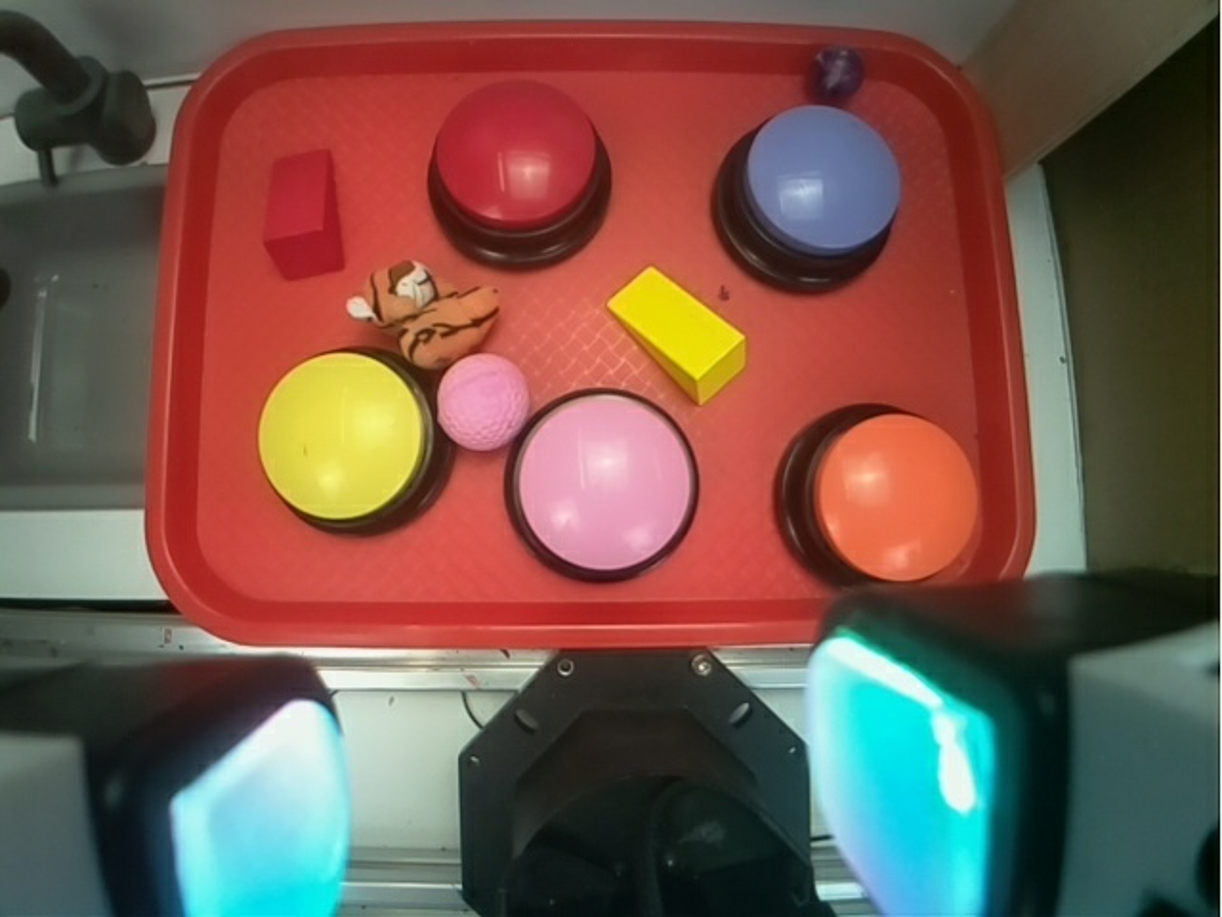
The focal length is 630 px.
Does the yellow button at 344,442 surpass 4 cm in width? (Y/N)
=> Y
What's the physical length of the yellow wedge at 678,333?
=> roughly 6.5 cm
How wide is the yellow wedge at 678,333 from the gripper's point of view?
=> roughly 3.2 cm
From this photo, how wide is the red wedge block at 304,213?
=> roughly 3.2 cm
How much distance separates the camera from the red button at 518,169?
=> roughly 27.0 cm
